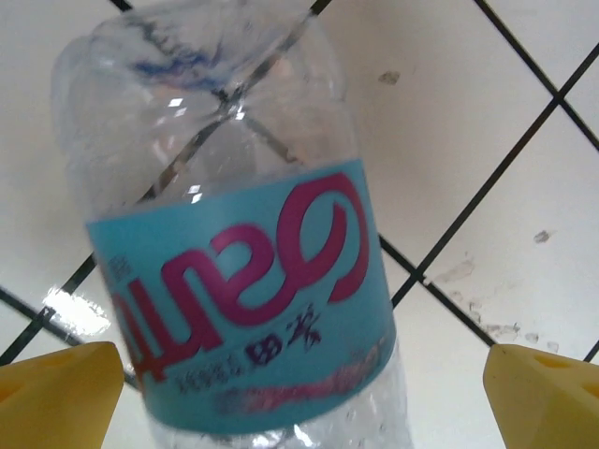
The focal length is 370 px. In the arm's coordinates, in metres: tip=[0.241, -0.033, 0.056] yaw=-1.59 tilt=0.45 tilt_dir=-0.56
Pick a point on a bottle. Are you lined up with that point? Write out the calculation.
Bottle: at (246, 365)
Where the gripper would land: (271, 305)
Error right in the picture ≈ -0.016 m
Error up in the picture ≈ 0.010 m, ignoring height (the point only appears below the landing spot because of the viewpoint)
Picture right, in the arm's axes = (cos(yaw), sin(yaw)) = (cos(-1.59), sin(-1.59)) = (-0.019, -1.000)
Picture up, in the arm's axes = (-sin(yaw), cos(yaw)) = (1.000, -0.019)
Move = error right * picture right + error up * picture up = -0.016 * (-0.019, -1.000) + 0.010 * (1.000, -0.019) = (0.010, 0.016) m
Target = tip + move = (0.241, -0.033) + (0.010, 0.016) = (0.251, -0.017) m
Distance to move = sqrt(0.010^2 + 0.016^2) = 0.019 m
Lined up (within 0.02 m)? 0.019 < 0.02, so yes
